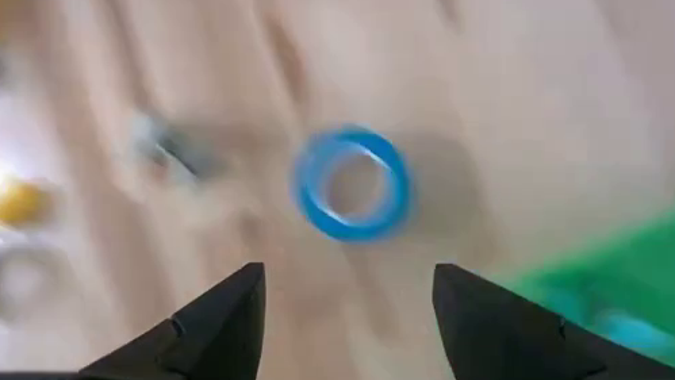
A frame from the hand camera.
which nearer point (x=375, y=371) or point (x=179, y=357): point (x=179, y=357)
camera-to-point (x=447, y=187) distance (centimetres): 26.2
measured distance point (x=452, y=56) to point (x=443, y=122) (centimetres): 4.0
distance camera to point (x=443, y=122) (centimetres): 26.7
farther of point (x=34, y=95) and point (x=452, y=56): point (x=34, y=95)
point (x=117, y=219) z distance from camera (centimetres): 29.9
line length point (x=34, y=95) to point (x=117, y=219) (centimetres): 12.3
